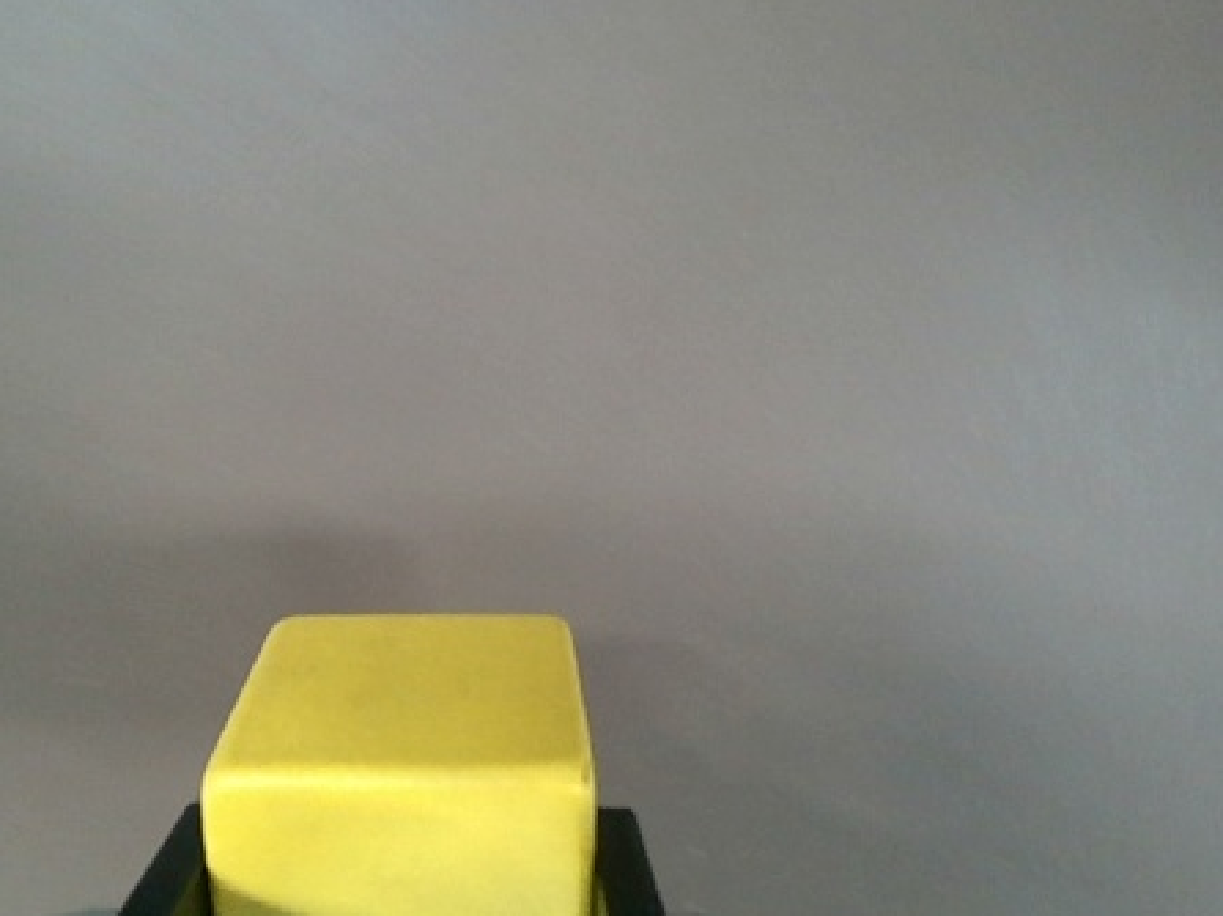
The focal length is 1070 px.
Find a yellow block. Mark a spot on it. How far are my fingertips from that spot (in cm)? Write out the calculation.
Where the fingertips would meet: pixel (416, 867), depth ≈ 16.4 cm
Yellow block: pixel (398, 799), depth ≈ 12.9 cm
Ahead = object depth - fingertip depth = 12.9 - 16.4 = -3.5 cm
Right of the fingertips ≈ 0.0 cm
Down from the fingertips ≈ -2.1 cm
Distance = √(ahead² + right² + down²) = √((-3.5)² + 0.0² + (-2.1)²) = 4.1 cm
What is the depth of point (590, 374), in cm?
22.0
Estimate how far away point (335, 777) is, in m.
0.129
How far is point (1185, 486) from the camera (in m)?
0.221
